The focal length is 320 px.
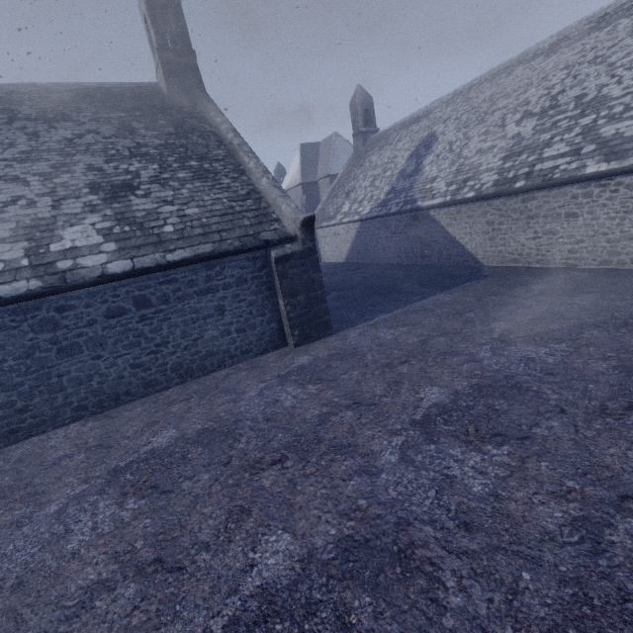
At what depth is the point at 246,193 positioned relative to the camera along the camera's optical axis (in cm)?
885

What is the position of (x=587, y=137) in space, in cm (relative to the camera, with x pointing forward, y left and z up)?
(1016, -871, 573)

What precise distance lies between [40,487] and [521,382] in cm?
776

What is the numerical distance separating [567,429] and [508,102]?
16.4m

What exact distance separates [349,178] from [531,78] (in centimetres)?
1315

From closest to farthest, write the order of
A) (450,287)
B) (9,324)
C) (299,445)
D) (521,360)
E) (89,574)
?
(89,574) → (299,445) → (521,360) → (9,324) → (450,287)

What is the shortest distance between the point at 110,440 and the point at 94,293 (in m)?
3.00

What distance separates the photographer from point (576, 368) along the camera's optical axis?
203 inches

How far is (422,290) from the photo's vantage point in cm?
1167

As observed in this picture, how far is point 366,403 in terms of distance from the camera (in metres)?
5.38

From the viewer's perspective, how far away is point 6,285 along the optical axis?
236 inches

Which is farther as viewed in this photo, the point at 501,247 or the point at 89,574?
the point at 501,247

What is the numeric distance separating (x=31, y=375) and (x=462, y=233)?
1527cm

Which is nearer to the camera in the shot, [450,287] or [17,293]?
[17,293]

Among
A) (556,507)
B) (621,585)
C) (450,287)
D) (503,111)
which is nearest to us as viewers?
(621,585)

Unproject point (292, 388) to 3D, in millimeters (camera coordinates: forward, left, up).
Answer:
(6402, 490, -1451)

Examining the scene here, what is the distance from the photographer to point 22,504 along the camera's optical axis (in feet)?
15.1

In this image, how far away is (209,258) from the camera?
24.1 ft

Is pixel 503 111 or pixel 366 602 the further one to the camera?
pixel 503 111

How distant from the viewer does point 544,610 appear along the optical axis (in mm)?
2342

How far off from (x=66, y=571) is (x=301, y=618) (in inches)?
107

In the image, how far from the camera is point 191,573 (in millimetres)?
3137

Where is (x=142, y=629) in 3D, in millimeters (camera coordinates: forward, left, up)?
(2742, 1504, -2712)
